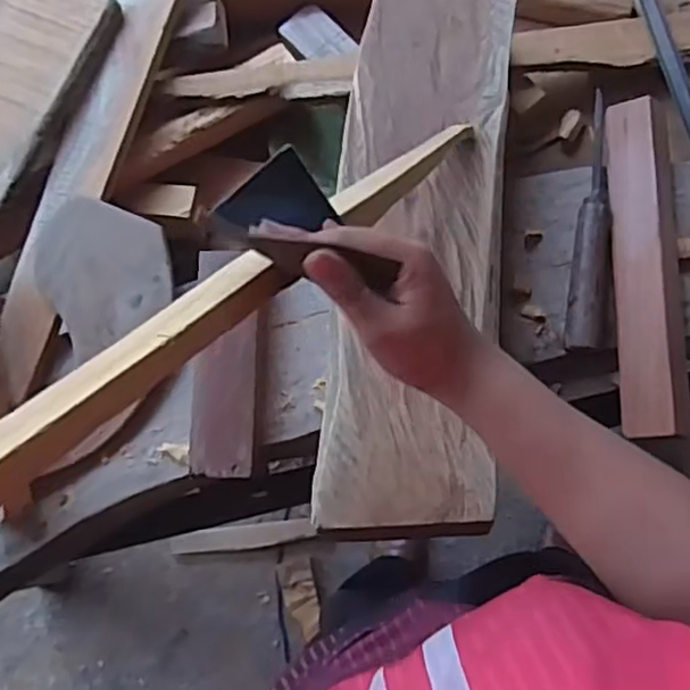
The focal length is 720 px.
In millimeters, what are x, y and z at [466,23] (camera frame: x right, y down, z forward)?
(105, -273, 597)

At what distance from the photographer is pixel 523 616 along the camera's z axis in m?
0.28

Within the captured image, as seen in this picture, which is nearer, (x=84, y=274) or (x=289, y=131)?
(x=84, y=274)

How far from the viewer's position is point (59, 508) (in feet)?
2.06

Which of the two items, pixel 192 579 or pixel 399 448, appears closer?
pixel 399 448

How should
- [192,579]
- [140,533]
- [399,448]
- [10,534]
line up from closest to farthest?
[399,448]
[10,534]
[140,533]
[192,579]

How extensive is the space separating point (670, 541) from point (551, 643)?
121mm

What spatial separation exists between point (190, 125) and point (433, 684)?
55.4cm

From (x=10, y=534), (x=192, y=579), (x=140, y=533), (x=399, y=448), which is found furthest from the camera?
(x=192, y=579)

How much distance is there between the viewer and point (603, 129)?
0.61 metres

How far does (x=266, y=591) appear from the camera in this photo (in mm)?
1324

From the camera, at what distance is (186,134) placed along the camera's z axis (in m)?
0.68

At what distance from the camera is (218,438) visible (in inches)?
23.10

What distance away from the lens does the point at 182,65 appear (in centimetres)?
68.6

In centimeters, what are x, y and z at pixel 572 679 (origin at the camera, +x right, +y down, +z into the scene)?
(7.8, 11.3, 23.7)

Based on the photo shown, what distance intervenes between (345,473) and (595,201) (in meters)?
0.30

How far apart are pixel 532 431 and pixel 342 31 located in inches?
19.64

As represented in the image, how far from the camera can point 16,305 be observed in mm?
641

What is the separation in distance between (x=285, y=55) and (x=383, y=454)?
0.41 metres

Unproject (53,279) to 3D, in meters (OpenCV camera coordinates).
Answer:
(-0.234, -0.055, 0.638)

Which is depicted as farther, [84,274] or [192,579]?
[192,579]

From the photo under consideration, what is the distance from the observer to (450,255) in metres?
0.55

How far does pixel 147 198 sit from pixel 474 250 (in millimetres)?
307
